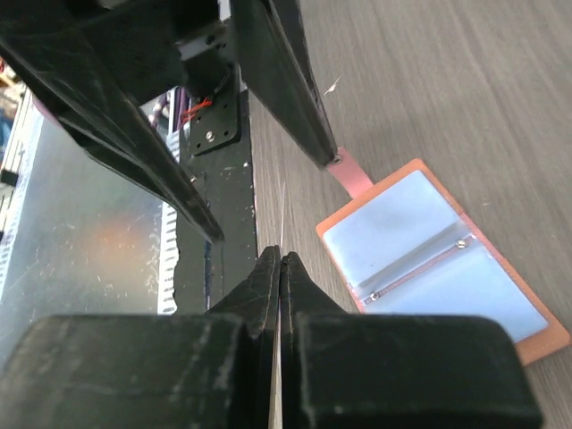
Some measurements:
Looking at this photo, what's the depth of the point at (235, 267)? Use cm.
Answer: 34 centimeters
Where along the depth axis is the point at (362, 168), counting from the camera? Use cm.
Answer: 31 centimeters
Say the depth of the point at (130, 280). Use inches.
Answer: 16 inches
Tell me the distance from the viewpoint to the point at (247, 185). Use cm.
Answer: 36 centimeters
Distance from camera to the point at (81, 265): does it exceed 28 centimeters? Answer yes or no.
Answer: yes
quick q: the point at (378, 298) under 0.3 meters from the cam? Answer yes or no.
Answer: yes
